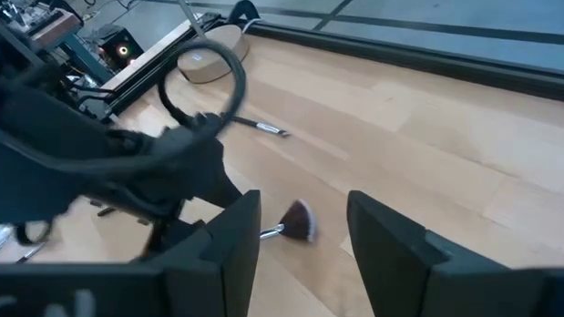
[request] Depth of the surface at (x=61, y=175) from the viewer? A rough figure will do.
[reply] 0.16 meters
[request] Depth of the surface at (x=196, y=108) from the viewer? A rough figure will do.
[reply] 0.51 meters
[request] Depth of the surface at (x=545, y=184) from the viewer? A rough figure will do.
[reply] 0.24 meters
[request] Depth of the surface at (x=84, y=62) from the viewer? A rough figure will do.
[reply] 1.69 meters
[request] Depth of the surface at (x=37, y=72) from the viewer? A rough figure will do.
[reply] 0.19 meters
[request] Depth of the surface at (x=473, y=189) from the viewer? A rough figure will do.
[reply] 0.26 meters
